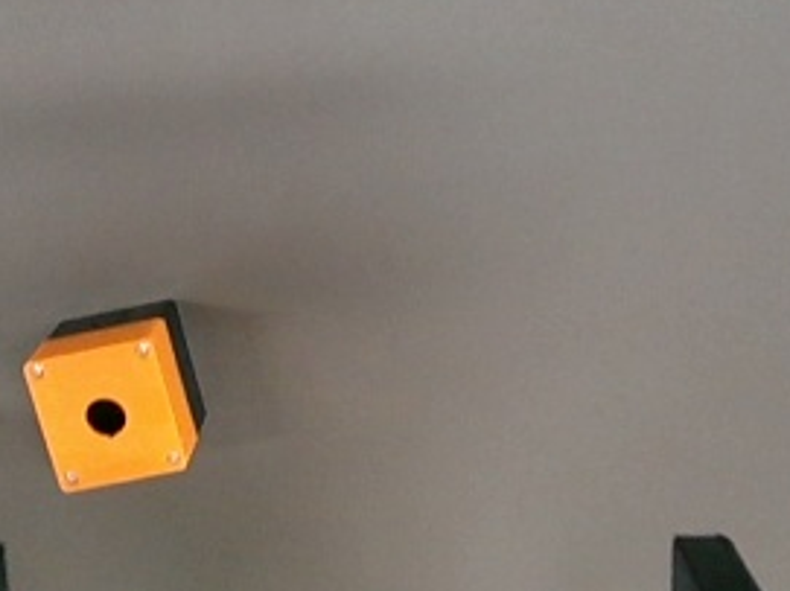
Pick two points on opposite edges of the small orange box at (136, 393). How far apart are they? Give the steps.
True span ~ 8.4 cm
Opposite edges: (38, 418), (194, 379)
Span in pixels = sqrt((194 - 38)**2 + (418 - 379)**2) = 161 px
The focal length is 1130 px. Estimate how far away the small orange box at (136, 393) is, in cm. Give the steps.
Depth = focal length * true span / span in pixels = 1130 * 8.4 / 161 = 59.0 cm
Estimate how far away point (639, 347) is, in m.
0.658
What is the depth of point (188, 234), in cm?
64.3
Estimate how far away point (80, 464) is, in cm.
60.6
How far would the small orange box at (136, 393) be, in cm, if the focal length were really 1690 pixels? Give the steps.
Depth = focal length * true span / span in pixels = 1690 * 8.4 / 161 = 88.2 cm
